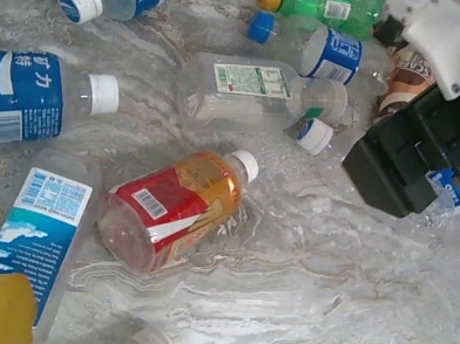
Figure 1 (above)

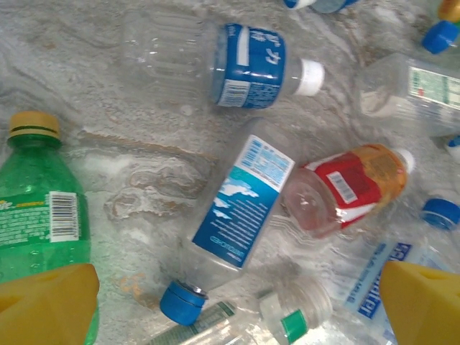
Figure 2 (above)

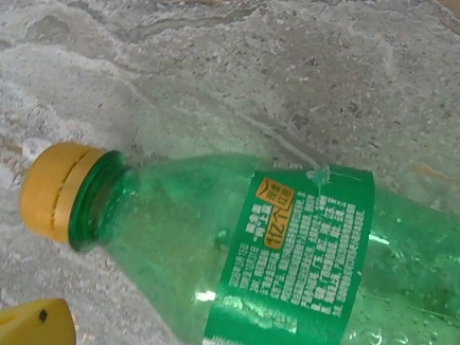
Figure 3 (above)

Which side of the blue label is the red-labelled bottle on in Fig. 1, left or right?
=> right
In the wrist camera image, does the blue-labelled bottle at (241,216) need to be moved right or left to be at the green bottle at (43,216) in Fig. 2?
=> left
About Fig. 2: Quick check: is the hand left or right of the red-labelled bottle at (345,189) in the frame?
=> left
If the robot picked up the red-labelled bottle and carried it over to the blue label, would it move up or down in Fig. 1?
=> up
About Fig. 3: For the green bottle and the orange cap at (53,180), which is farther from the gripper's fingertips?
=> orange cap
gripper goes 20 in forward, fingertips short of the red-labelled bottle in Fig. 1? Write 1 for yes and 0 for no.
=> 0
